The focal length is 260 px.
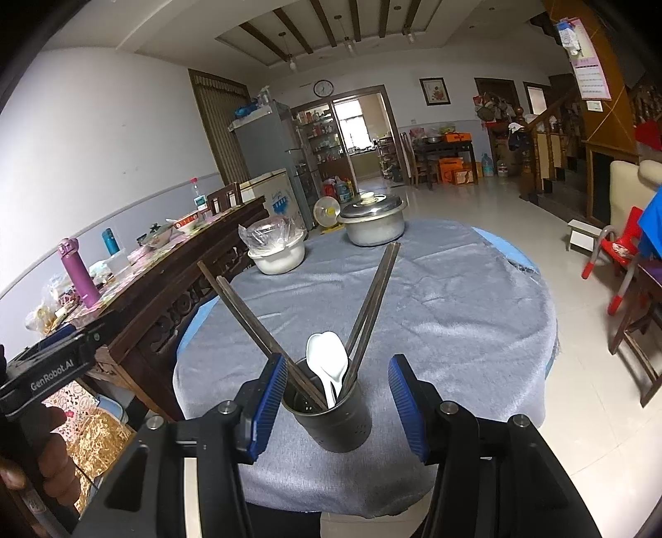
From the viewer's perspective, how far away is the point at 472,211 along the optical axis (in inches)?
96.19

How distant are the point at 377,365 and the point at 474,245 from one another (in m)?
0.431

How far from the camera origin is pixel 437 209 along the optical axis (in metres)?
2.766

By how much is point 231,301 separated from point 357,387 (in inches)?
6.00

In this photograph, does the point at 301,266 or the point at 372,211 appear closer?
the point at 372,211

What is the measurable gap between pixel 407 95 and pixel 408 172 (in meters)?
1.565

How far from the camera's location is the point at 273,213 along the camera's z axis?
2.139 m

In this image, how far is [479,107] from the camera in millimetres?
3279

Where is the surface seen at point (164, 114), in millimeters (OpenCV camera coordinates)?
(-1567, -1637, 1505)

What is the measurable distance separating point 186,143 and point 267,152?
1.129 meters

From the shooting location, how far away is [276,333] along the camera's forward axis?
49.8 cm

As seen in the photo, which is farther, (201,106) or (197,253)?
(201,106)

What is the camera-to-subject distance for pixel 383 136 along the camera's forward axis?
422.0cm

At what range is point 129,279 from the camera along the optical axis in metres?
0.512

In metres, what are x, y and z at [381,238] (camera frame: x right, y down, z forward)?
(0.132, -0.153, 0.712)

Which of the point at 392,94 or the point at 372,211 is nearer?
the point at 372,211

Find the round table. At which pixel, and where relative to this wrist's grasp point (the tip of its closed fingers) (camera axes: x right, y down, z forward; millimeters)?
[455, 314], offset (203, 1, 268)

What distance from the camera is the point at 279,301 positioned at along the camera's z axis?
0.608m

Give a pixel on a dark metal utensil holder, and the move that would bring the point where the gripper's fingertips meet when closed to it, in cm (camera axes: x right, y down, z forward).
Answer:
(331, 418), offset (-0.5, 8.0, 8.5)
